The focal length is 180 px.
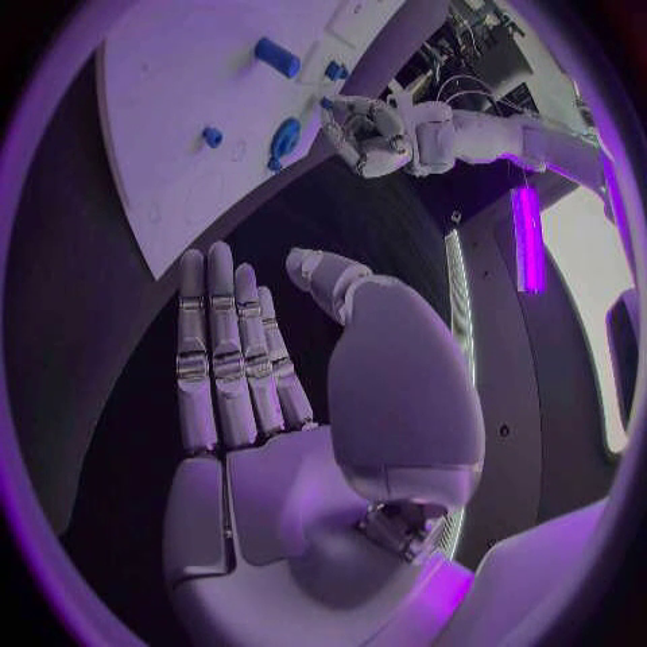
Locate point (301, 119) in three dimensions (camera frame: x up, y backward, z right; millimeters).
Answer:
(264, -224, -27)

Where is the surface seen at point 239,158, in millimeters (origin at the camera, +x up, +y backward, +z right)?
(162, -178, -97)

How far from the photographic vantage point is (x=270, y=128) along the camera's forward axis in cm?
18.3

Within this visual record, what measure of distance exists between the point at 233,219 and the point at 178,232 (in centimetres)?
16.3

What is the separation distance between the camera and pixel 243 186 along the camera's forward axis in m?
0.235

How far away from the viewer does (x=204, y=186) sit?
156mm

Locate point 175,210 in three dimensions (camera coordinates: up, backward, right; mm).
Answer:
(91, -138, -145)

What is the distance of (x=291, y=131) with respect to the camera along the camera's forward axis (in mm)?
211

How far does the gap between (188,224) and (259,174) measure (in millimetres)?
141

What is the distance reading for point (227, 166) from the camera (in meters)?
0.169

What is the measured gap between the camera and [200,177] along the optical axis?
141 millimetres

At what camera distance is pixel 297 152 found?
0.315 meters

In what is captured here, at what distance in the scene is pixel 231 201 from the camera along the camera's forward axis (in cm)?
23.2

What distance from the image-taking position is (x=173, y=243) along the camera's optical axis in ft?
0.539
